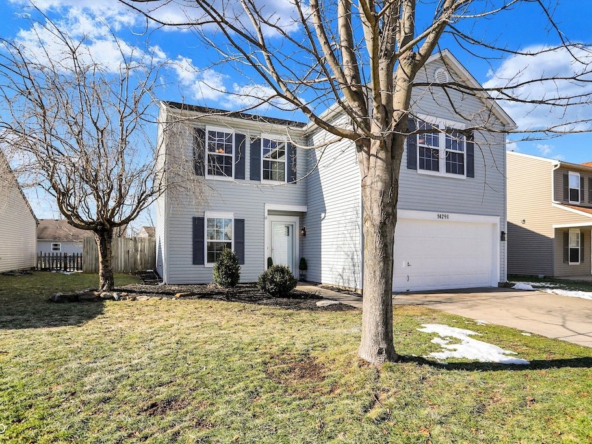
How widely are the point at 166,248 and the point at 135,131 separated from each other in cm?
376

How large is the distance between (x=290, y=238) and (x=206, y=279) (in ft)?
11.3

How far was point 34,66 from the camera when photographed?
327 inches

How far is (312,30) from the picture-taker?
16.9ft

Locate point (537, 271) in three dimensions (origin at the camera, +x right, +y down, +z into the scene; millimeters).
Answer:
(11364, 2323, 16348)

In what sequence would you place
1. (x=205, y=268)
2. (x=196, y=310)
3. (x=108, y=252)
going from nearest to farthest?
(x=196, y=310) < (x=108, y=252) < (x=205, y=268)

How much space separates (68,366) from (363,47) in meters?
5.24

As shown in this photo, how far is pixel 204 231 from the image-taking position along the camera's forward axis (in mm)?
11512

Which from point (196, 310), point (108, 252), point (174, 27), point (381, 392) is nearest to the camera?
point (381, 392)

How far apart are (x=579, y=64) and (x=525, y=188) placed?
15144 mm

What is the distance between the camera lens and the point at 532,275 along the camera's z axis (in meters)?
16.5

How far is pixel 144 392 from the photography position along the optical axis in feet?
11.5

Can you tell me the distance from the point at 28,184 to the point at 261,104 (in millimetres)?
6690

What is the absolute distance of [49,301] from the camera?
27.3 feet

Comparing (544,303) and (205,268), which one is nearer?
(544,303)

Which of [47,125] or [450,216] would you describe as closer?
[47,125]

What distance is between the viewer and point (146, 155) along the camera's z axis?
9.27 metres

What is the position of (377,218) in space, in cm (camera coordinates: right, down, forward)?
(96, -5, 418)

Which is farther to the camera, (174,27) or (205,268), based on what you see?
(205,268)

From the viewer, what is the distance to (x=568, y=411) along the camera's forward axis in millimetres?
3084

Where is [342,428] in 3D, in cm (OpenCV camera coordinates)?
(37, 167, 287)

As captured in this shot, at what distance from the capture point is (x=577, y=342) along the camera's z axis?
5.15 meters

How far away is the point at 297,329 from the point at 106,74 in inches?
305
